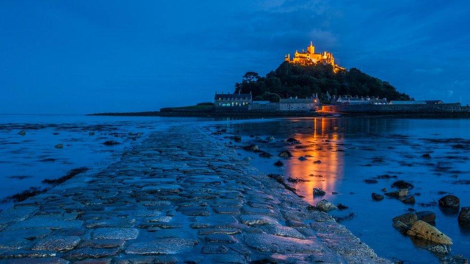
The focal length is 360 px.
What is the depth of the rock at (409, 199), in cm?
916.4
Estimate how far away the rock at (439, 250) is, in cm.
593.0
